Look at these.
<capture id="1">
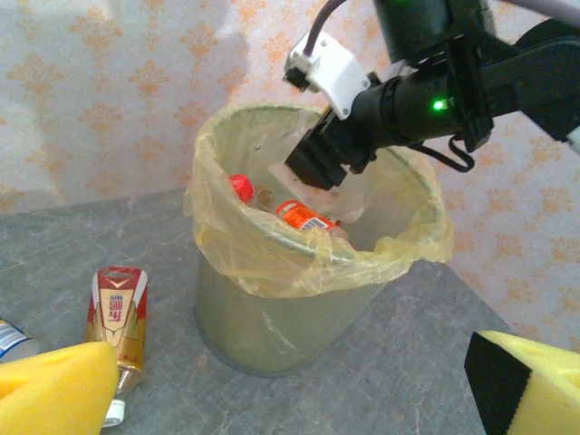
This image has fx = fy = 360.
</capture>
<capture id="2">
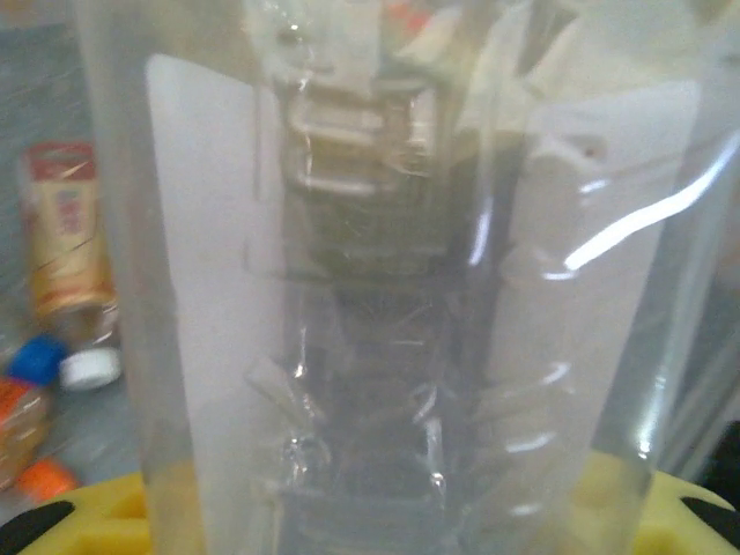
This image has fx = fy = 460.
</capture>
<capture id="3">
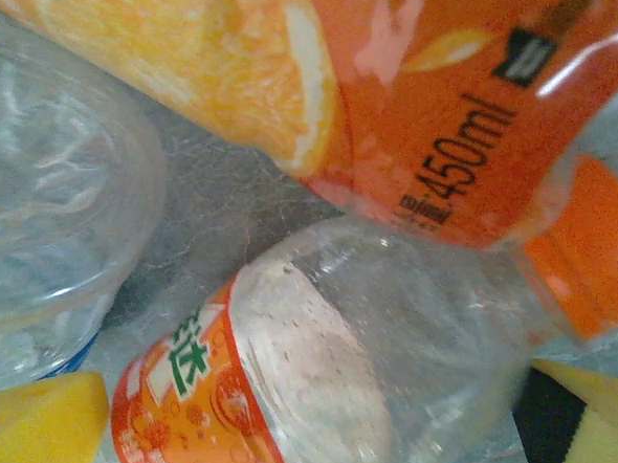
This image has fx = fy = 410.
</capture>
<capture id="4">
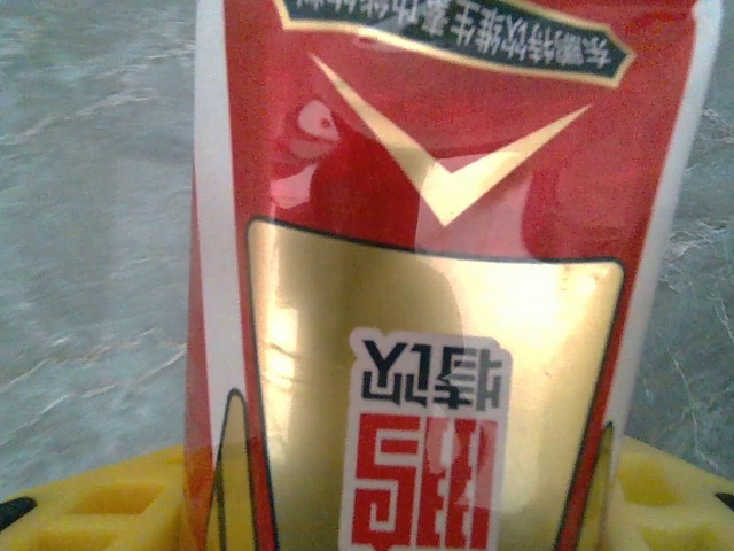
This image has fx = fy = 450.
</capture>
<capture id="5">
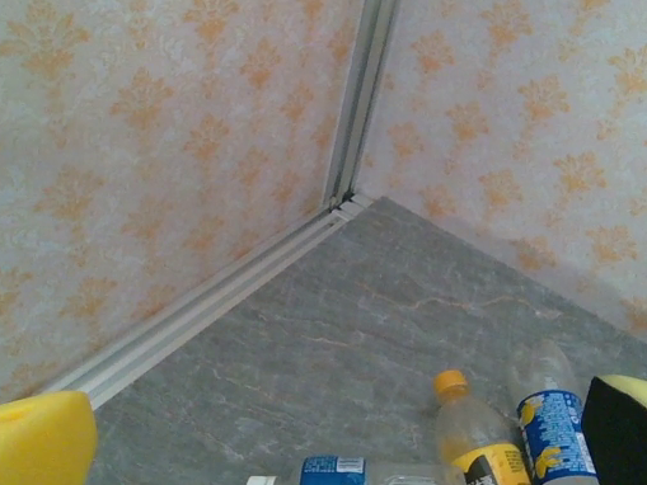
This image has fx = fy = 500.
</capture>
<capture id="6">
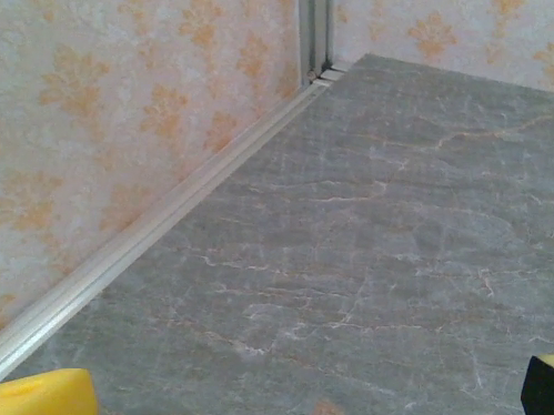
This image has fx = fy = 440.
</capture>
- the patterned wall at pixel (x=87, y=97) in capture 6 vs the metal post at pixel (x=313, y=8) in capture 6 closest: The patterned wall.
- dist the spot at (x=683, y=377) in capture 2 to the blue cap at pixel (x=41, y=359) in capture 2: 62.2 cm.
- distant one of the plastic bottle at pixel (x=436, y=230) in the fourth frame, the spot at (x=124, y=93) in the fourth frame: The spot at (x=124, y=93) in the fourth frame.
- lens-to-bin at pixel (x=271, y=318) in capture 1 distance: 37.6 cm.
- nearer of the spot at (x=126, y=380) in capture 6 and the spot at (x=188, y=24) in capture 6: The spot at (x=126, y=380) in capture 6.
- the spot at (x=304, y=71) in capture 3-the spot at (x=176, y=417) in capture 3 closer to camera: The spot at (x=304, y=71) in capture 3.
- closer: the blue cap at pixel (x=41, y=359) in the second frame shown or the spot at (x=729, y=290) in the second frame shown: The blue cap at pixel (x=41, y=359) in the second frame shown.
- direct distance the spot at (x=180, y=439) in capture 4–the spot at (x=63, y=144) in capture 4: 8.4 cm.
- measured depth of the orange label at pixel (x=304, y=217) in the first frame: 41.7 cm.
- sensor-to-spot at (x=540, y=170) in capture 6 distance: 36.6 cm.
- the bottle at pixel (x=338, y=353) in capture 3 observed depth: 7.7 cm.
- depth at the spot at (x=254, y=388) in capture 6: 24.2 cm.
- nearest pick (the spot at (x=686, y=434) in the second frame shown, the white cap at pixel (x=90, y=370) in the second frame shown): The white cap at pixel (x=90, y=370) in the second frame shown.
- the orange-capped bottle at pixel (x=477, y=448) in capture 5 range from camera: 40.1 cm.
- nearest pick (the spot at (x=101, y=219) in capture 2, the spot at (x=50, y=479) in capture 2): The spot at (x=50, y=479) in capture 2.
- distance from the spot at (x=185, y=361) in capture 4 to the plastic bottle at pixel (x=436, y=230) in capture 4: 9.2 cm.
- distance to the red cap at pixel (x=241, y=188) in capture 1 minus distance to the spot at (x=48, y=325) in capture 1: -13.2 cm.
